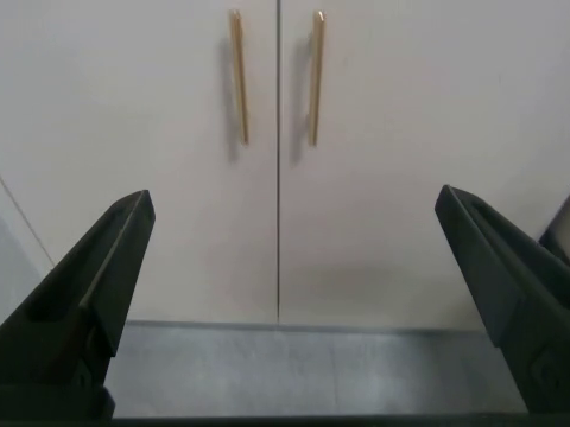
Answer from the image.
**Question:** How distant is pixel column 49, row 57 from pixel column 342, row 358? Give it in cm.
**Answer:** approx. 68.7 centimeters

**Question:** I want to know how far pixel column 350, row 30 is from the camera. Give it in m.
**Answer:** approx. 0.347 meters

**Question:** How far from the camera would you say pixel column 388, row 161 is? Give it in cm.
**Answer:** approx. 44.4 centimeters

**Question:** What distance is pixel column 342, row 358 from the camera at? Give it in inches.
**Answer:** approx. 30.3 inches

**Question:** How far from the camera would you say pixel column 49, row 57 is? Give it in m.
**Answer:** approx. 0.381 meters

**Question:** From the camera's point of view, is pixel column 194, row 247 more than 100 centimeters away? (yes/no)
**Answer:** no

